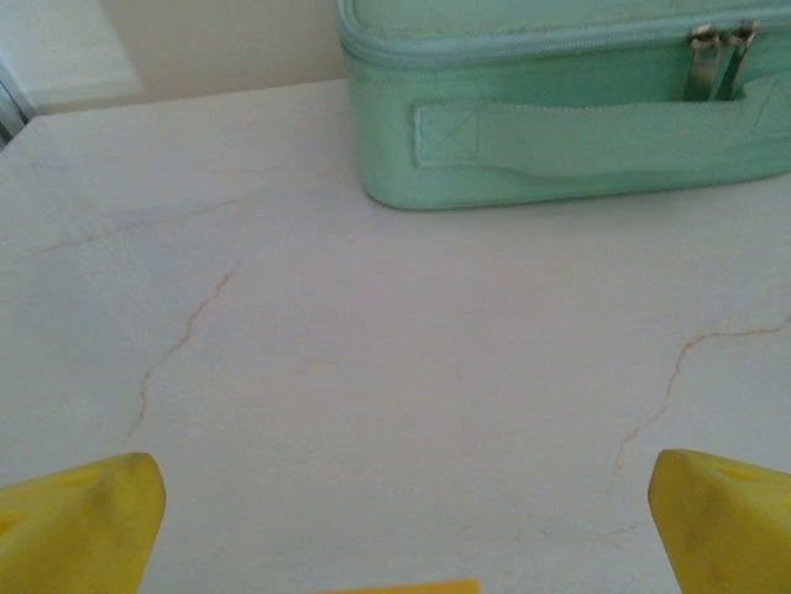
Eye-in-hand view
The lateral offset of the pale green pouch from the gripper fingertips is 1.6 inches to the right.
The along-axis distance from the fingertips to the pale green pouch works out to 6.7 inches.
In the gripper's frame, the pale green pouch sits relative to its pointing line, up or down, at 2.2 inches up.
